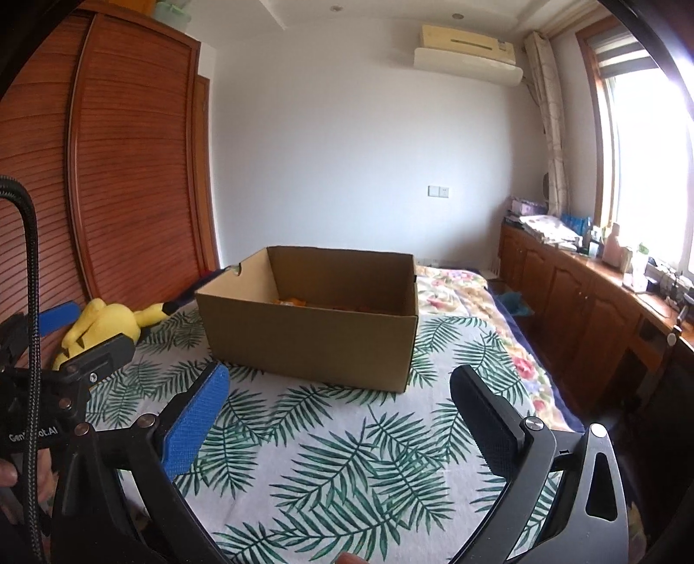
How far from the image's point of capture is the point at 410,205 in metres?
1.975

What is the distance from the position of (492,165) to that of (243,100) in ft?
6.979

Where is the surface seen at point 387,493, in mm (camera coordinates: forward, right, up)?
(201, 46, -201)

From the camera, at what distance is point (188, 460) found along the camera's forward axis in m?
0.066

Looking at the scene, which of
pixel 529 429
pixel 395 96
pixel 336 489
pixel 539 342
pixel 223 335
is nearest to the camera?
pixel 529 429

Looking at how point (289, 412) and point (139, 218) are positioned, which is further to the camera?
point (139, 218)

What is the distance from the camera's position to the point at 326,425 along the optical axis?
0.286m

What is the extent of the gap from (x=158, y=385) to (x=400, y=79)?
2.264 m

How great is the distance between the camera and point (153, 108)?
73.4 centimetres

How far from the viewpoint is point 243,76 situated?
164.8 centimetres

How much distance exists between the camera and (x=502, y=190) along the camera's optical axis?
70.05 inches

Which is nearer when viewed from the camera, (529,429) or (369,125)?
(529,429)

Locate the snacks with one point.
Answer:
(291,300)

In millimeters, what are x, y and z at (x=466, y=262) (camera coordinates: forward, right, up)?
(2089, 1083, 213)

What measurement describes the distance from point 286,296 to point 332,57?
2077 millimetres

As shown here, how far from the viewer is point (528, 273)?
4.916 feet

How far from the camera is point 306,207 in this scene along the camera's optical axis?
209.9 centimetres

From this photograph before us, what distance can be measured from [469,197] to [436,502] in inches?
84.16
